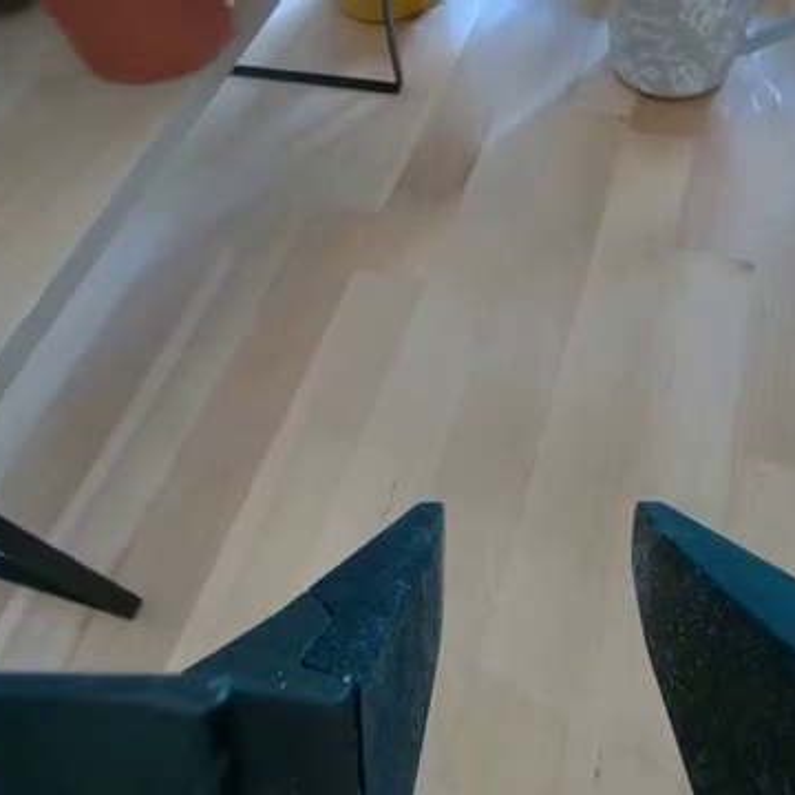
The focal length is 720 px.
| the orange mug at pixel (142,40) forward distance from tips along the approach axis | 24.8 centimetres |
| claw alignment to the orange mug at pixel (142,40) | 15.4 centimetres left, then 10.0 centimetres up |
